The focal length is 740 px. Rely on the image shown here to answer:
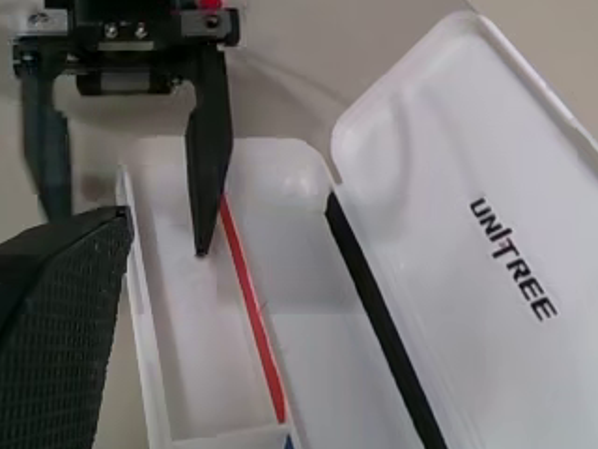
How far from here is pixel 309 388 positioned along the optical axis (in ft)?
0.841

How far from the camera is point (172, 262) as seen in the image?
290 millimetres

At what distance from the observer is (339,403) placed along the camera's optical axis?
25.4cm

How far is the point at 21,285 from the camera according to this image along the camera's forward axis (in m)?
0.073

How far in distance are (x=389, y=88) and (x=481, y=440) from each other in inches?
5.68

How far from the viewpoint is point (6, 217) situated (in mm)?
292

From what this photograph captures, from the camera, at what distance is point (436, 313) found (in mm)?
266

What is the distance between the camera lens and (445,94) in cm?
28.2

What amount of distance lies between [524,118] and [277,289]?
112 millimetres

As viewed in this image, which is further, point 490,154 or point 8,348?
point 490,154

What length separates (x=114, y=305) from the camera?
0.321ft

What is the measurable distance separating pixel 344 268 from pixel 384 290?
0.021 metres

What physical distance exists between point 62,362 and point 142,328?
0.191m

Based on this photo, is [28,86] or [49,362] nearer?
[49,362]

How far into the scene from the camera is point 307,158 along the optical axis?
0.347 m

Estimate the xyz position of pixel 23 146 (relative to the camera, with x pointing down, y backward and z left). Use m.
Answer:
(-0.028, -0.263, 0.098)

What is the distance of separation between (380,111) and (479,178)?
0.062 meters

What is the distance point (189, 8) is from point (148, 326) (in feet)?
0.378

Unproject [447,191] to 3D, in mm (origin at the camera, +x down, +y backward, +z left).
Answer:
(-13, -275, -56)

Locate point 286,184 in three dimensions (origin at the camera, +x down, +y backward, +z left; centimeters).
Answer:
(-1.9, -33.1, 0.5)

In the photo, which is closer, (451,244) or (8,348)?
(8,348)
